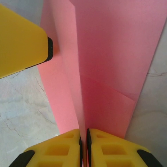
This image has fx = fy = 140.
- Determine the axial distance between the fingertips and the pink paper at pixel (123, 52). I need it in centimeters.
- 0.6 centimeters
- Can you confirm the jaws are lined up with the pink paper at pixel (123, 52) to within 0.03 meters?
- no
